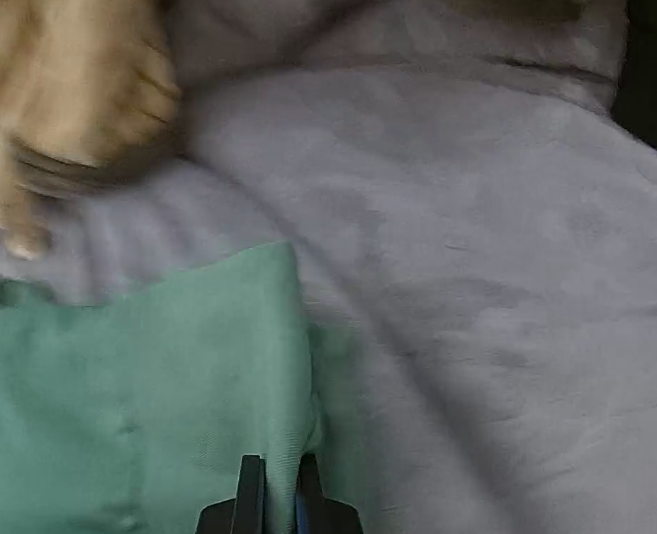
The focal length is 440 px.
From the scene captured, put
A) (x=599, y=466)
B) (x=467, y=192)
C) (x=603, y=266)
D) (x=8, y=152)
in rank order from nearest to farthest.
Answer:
(x=599, y=466)
(x=603, y=266)
(x=467, y=192)
(x=8, y=152)

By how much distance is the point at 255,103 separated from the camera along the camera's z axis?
26.4cm

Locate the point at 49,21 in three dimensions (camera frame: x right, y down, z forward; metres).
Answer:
(-0.178, -0.183, 0.222)

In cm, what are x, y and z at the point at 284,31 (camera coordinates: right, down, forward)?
(-2.4, -16.2, 26.7)

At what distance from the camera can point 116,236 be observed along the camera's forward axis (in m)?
0.260

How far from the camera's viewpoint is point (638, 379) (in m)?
0.121

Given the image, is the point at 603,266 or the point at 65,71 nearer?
the point at 603,266

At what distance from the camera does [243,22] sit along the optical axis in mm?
264

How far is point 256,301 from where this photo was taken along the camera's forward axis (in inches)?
6.22

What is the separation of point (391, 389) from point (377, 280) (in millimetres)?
49

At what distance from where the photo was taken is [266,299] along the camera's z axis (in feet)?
0.512

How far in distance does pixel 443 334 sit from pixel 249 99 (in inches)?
7.69

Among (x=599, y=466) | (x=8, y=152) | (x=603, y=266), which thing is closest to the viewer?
(x=599, y=466)

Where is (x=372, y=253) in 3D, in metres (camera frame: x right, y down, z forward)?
(0.019, -0.006, 0.193)

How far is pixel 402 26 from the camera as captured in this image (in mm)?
240

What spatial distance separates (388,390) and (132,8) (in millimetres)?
262

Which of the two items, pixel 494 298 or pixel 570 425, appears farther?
pixel 494 298

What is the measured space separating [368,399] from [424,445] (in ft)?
0.089

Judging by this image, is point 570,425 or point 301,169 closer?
point 570,425

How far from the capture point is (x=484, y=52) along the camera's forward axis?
228mm

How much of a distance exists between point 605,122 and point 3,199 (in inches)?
15.83

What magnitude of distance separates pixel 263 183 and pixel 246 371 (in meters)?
0.121

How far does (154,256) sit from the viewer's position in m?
0.240
